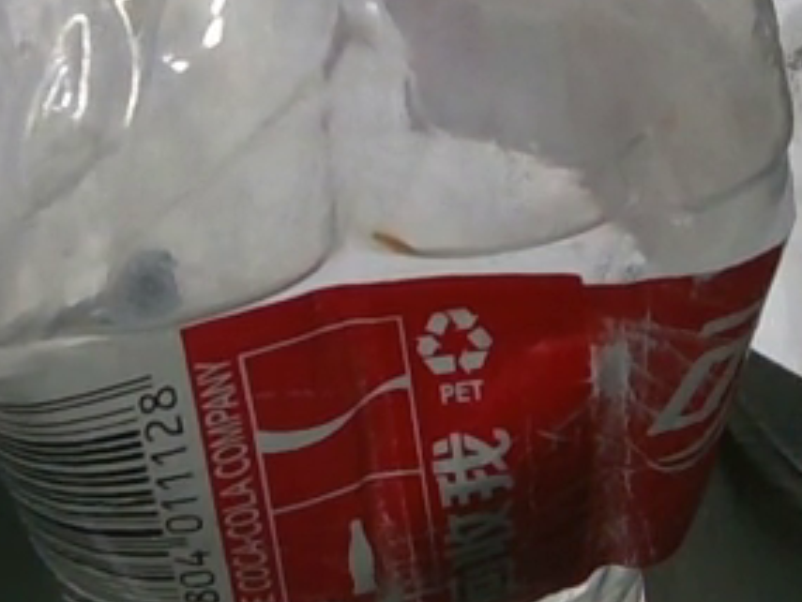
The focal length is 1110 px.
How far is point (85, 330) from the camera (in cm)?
6.8
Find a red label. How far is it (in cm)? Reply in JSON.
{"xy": [437, 448], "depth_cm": 7.4}
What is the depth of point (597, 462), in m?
0.08
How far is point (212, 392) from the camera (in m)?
0.07
